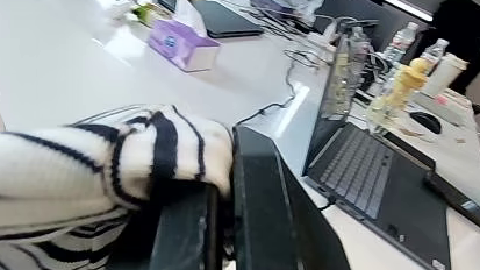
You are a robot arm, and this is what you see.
Q1. Is the tissue box seen at (193, 52) under 0.1 meters wide?
A1. Yes.

Q2. With respect to the image's vertical axis, is the laptop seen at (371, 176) displaced down or up from the tissue box seen at (193, 52)?
A2. down

Q3. Imagine someone sliding the tissue box seen at (193, 52) over to the laptop. Right or left, in the image?
A3. right

